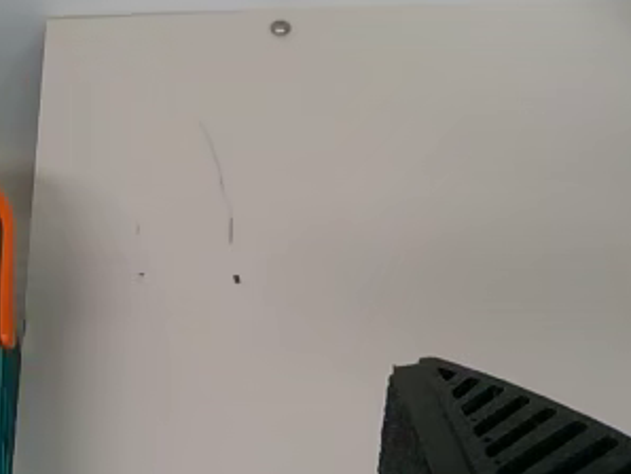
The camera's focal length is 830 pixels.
Measured from the camera, the surface at [534, 223] is 0.540 meters away.
Comparing how far the surface at [549, 360] and the surface at [191, 85] are from the camera, the nearer is the surface at [549, 360].
Comparing the surface at [443, 53] and the surface at [437, 326], the smaller distance from the camera belongs to the surface at [437, 326].
In this image, the depth of the surface at [60, 428] is roughly 0.439 meters.
Relative to the camera, the surface at [303, 417] sits at a depth of 0.457 meters.
The actual distance between the surface at [191, 85] and the surface at [534, 223] is close to 0.243 meters.
